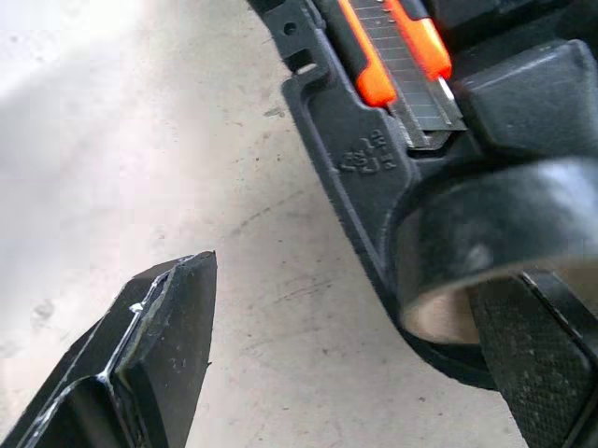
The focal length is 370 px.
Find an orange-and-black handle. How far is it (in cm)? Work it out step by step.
Pixel: (353, 42)
Edge pixels: (342, 62), (373, 45)
Size in the image = sqrt((373 - 342)**2 + (62 - 45)**2) = 35 px
True size ~ 1.1 cm
Depth = focal length * true size / size in the image = 370 * 1.1 / 35 = 11.6 cm
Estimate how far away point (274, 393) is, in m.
0.13
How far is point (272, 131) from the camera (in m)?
0.15
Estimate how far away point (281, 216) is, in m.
0.14
